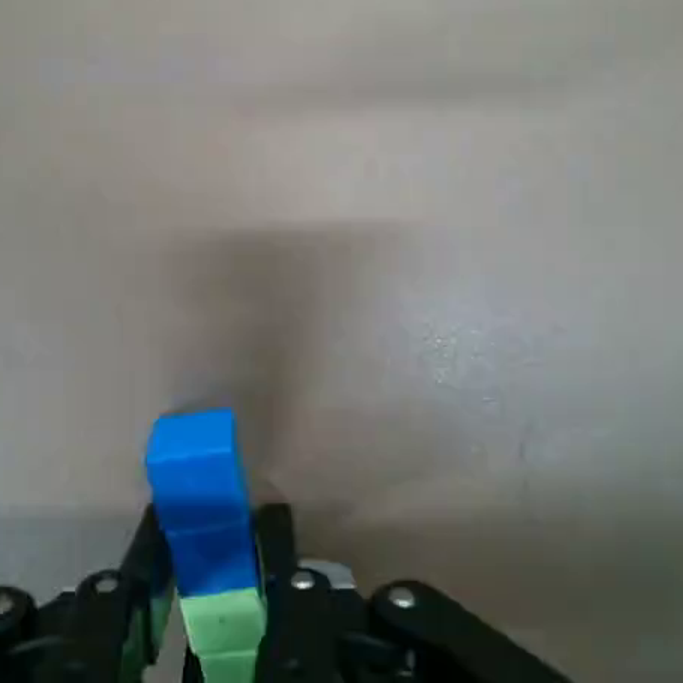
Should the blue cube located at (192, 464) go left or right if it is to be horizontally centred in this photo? Right.
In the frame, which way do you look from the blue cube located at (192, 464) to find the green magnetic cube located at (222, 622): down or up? Down.
